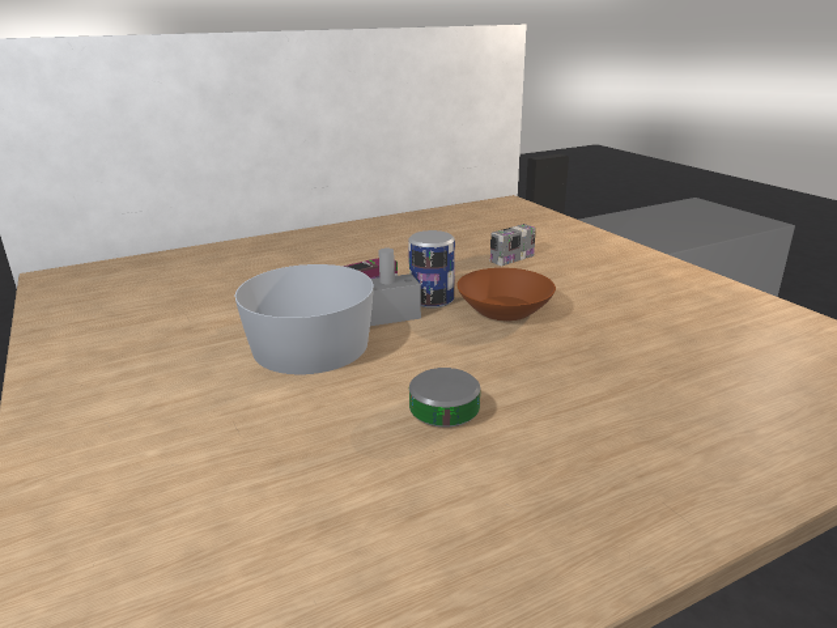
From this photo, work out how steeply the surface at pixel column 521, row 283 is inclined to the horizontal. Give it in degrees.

50

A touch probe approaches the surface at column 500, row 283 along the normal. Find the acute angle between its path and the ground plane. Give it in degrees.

41

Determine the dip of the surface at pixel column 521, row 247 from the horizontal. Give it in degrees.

90

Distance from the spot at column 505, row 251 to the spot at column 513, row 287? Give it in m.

0.144

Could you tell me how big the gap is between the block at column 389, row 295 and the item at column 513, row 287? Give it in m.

0.061

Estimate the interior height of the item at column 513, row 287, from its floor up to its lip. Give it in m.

0.038

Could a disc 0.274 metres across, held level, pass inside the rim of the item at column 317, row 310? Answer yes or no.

No

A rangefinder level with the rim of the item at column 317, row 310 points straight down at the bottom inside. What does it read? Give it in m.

0.087

